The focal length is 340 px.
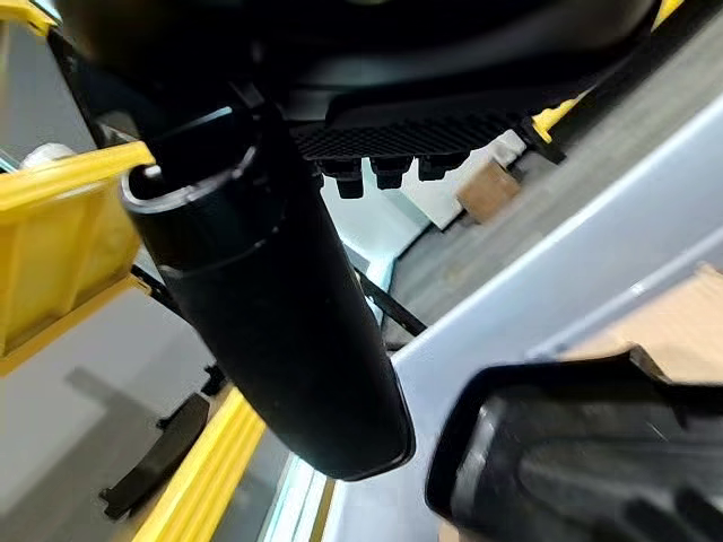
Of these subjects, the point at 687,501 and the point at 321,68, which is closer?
the point at 321,68

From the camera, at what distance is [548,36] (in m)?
0.044

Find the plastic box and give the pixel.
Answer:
(542, 305)

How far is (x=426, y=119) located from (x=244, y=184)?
1.26 inches

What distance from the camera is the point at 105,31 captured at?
0.124 feet

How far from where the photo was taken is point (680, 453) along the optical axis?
201 millimetres

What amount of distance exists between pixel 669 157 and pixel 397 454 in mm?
327

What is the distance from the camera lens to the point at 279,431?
0.242 ft

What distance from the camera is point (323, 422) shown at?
0.071 m

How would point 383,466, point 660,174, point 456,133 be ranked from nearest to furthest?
point 456,133 → point 383,466 → point 660,174

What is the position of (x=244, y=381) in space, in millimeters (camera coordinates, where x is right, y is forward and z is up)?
(-22, 64, -19)

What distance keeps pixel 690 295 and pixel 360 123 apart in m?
0.338

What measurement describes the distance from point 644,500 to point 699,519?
28 millimetres

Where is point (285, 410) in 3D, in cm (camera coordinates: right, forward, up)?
(-1.5, 6.8, -2.6)

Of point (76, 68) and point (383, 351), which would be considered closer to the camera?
point (76, 68)

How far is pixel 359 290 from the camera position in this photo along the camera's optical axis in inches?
2.75

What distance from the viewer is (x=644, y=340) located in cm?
27.6

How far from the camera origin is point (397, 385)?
3.26 inches
